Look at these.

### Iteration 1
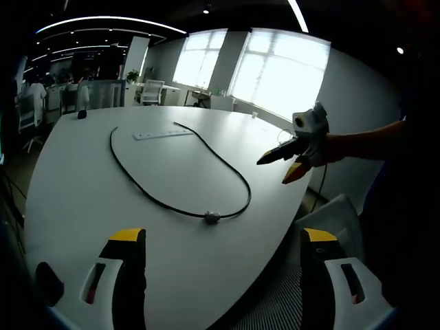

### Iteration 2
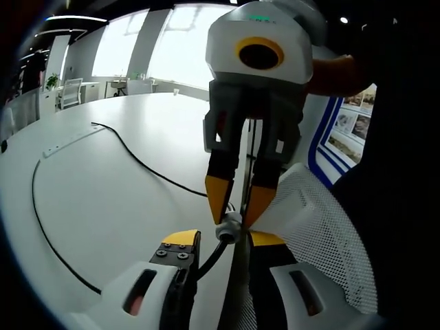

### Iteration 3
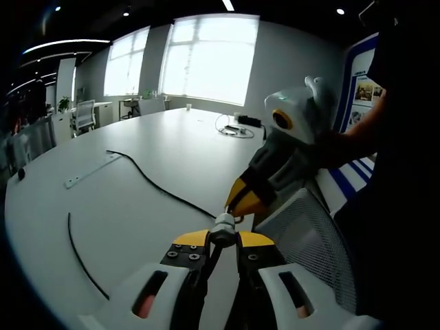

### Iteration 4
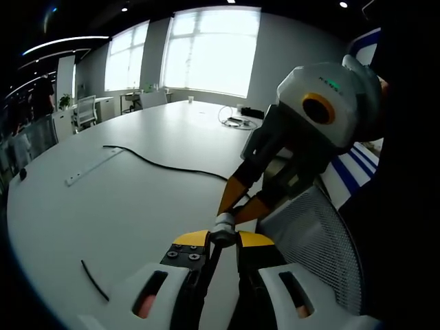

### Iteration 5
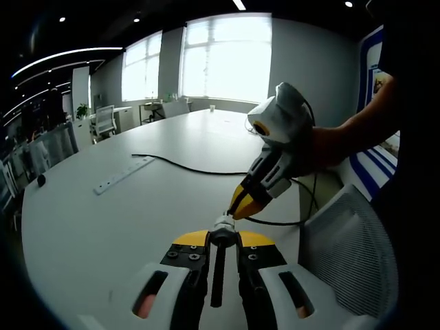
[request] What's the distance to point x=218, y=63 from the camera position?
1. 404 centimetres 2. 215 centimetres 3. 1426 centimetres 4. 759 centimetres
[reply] 2.
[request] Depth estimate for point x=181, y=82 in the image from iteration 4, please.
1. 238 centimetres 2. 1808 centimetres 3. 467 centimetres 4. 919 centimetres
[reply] 1.
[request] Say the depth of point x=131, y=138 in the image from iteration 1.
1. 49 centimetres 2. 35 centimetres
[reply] 1.
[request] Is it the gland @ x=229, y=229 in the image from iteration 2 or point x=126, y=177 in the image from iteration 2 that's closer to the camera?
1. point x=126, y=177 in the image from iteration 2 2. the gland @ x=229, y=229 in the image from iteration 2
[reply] 2.
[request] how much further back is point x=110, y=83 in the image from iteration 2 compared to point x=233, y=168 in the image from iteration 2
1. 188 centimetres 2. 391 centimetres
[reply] 1.
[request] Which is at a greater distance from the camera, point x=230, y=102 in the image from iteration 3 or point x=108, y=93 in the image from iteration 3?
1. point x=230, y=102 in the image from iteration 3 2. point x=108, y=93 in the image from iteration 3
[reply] 2.
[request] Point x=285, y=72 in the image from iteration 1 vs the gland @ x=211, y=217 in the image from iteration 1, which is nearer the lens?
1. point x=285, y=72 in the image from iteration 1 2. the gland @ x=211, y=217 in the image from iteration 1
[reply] 2.
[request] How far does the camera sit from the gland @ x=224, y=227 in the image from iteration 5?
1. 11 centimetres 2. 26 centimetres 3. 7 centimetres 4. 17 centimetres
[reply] 1.
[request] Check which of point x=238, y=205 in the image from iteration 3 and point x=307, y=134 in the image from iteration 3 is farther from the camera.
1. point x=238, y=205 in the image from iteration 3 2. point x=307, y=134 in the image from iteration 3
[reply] 1.
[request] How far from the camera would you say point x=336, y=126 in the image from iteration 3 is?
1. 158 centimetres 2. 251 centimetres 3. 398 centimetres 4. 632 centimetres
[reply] 1.
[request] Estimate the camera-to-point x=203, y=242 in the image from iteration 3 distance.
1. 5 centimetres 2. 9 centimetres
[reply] 2.
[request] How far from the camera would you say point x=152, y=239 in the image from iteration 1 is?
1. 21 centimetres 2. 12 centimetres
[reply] 1.
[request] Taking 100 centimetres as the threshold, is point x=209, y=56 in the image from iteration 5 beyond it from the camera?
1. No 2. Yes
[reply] 2.
